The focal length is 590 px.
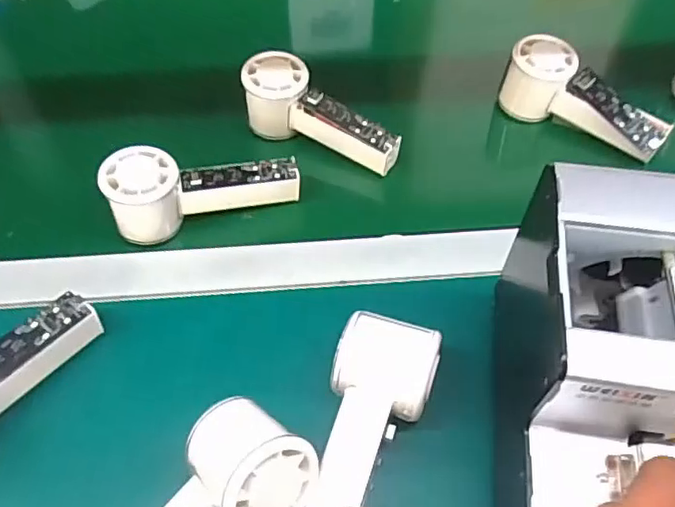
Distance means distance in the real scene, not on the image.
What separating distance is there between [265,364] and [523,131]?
13.46 inches

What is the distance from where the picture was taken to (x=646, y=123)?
50.1 cm

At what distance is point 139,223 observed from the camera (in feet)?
1.511

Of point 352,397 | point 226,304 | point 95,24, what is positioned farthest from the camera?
point 95,24

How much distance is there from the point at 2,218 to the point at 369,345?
852mm

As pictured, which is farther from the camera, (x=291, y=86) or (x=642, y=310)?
(x=291, y=86)

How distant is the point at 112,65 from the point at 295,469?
761 millimetres

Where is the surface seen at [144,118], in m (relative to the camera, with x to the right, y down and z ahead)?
(-0.309, -0.216, 0.941)

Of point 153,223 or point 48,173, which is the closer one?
point 153,223

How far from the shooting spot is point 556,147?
1.852 ft

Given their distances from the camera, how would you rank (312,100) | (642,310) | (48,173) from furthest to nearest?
(48,173) > (312,100) > (642,310)

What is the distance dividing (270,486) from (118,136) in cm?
79.0

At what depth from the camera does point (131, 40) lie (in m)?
0.867

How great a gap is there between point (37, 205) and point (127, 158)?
0.664 metres

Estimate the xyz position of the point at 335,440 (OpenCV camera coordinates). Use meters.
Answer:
(-0.001, 0.110, 0.347)

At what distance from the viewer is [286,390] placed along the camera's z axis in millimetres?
418

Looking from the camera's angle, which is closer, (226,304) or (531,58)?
(226,304)

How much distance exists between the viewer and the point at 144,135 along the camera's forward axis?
960mm

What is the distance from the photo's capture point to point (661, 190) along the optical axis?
0.307 meters

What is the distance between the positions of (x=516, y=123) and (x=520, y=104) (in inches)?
0.89

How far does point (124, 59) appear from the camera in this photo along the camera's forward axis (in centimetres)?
88.1

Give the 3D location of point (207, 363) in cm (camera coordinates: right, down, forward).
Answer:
(-9.3, 7.8, 42.0)

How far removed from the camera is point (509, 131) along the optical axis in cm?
58.3
